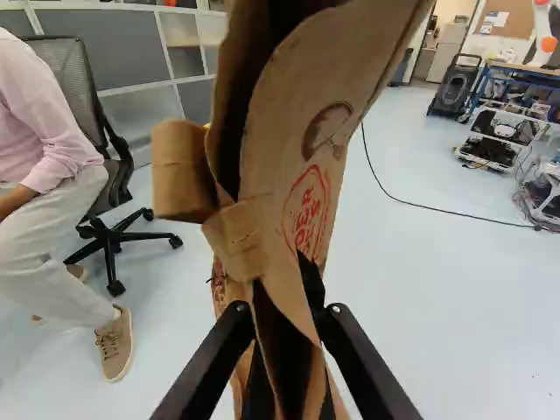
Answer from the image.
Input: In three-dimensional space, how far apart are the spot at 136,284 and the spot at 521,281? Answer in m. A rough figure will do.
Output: Somewhere around 2.14 meters.
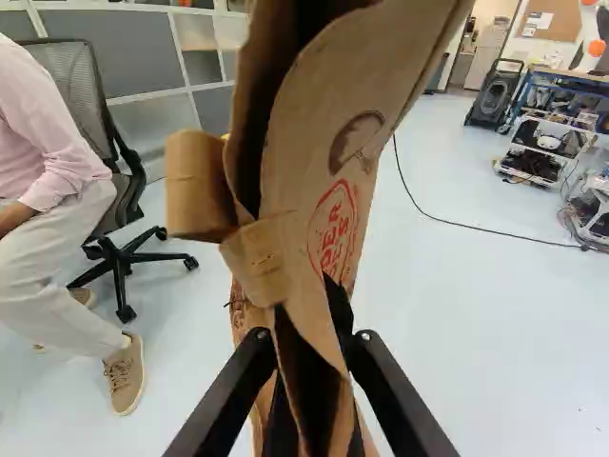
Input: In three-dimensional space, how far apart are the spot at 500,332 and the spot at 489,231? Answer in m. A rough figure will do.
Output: Somewhere around 0.86 meters.
